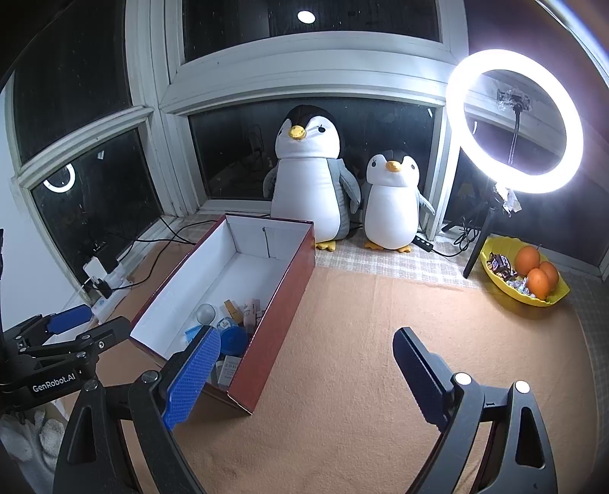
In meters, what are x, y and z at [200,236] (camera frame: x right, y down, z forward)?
(-0.287, -0.075, 0.594)

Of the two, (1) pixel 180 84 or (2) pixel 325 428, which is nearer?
(2) pixel 325 428

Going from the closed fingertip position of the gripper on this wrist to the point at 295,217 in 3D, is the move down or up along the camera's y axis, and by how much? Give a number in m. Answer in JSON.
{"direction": "up", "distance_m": 0.132}

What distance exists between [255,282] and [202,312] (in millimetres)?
120

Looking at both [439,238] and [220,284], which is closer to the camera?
[220,284]

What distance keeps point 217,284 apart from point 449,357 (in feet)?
1.46

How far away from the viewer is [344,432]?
24.5 centimetres

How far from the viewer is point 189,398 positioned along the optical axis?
7.4 centimetres

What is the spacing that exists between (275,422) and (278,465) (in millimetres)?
63

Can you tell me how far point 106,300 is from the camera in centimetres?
39.1

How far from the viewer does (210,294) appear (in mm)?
431

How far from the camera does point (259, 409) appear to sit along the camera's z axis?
27.4 centimetres

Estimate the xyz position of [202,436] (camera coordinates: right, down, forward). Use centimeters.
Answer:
(-14.3, 24.0, 23.7)

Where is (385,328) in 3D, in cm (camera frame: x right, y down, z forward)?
(13.0, 10.6, 36.1)

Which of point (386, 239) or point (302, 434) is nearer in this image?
point (302, 434)

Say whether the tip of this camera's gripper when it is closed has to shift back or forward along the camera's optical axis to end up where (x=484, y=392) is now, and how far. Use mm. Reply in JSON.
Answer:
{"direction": "back", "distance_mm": 72}

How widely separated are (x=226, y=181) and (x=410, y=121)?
1.751 feet

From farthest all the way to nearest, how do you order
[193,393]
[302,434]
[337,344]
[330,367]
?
1. [337,344]
2. [330,367]
3. [302,434]
4. [193,393]

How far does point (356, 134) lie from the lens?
0.46 meters

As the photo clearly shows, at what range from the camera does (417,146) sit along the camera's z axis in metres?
0.44

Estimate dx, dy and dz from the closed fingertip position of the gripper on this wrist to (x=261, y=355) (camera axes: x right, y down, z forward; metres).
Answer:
(-0.056, 0.077, 0.146)

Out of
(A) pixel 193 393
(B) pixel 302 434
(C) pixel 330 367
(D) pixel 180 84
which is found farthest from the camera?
(D) pixel 180 84

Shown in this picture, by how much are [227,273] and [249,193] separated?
0.30 meters

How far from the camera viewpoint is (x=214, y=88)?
0.40 meters

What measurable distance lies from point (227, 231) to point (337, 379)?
1.169 feet

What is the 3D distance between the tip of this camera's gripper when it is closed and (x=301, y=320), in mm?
261

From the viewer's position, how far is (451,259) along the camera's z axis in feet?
1.54
